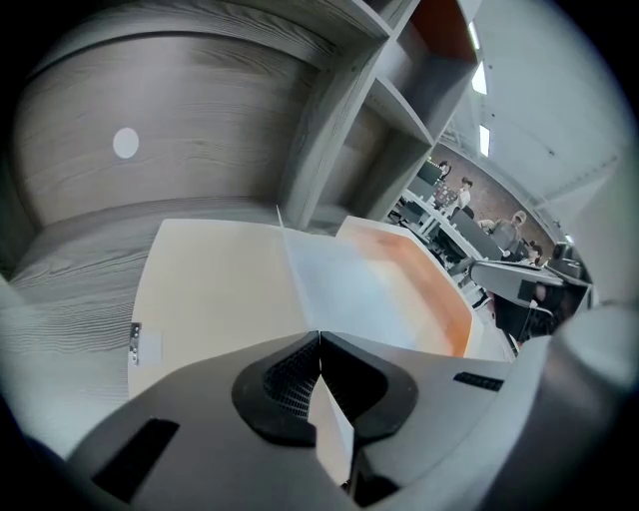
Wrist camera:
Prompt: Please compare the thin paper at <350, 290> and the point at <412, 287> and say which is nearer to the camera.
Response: the thin paper at <350, 290>

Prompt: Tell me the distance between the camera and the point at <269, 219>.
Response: 27.7cm

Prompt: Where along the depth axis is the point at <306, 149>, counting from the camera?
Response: 22.6cm

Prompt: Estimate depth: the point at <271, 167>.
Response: 27.8cm

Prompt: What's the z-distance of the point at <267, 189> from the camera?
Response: 31.2cm

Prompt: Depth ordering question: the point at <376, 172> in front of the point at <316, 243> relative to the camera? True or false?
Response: false

